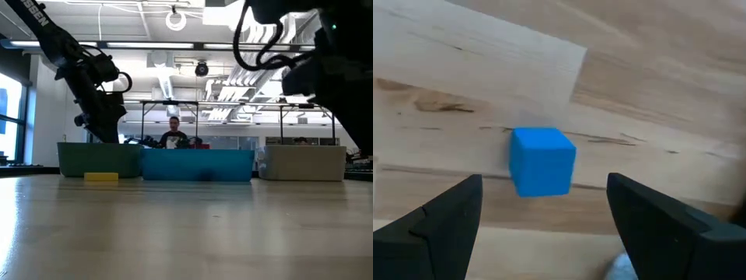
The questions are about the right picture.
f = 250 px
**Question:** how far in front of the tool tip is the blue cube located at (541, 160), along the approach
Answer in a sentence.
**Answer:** The blue cube located at (541, 160) is 27 millimeters ahead.

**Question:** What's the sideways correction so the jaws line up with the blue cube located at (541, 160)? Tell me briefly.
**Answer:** Approximately 1 millimeter to the left.

